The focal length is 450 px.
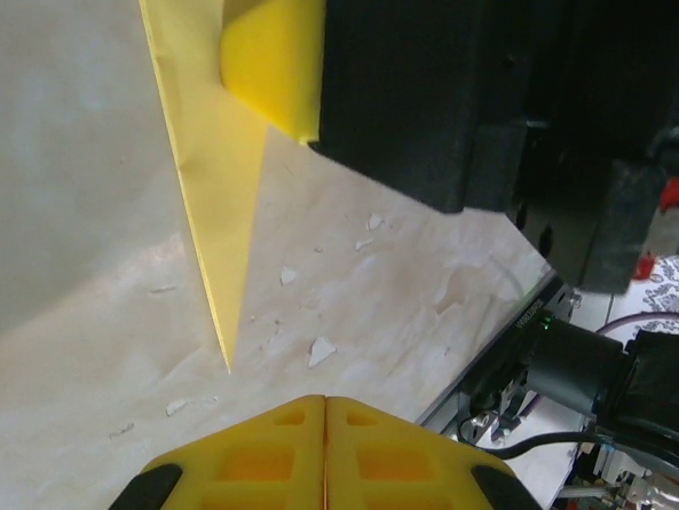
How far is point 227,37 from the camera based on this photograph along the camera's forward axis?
0.109 metres

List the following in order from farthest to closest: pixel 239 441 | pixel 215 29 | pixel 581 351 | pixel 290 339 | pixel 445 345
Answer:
pixel 581 351, pixel 445 345, pixel 290 339, pixel 215 29, pixel 239 441

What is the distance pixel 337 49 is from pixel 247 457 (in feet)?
0.248

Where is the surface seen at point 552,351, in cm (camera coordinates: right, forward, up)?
(16.1, 34.5, -7.3)

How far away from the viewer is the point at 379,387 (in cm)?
22.9

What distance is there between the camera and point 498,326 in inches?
13.10

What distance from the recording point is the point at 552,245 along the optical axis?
89 mm

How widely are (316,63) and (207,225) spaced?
0.191 feet

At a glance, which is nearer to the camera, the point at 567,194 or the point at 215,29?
the point at 567,194

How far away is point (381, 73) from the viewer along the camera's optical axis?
88 millimetres

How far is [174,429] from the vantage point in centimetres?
14.0

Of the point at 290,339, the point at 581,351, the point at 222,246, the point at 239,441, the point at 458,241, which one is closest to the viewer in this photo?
the point at 239,441

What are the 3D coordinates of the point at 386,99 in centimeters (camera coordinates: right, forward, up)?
(0.9, 9.0, 3.1)

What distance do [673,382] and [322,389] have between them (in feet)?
0.789

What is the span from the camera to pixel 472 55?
0.275 ft

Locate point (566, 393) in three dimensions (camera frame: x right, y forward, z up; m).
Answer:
(0.167, 0.337, -0.102)

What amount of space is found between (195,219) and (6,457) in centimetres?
7.4

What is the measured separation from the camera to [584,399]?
32.7cm

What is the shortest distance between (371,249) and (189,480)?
13.8 centimetres

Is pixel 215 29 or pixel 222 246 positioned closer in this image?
pixel 215 29

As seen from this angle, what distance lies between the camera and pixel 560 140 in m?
0.091

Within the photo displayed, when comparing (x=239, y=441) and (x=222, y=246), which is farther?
(x=222, y=246)

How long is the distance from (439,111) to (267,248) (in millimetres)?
77
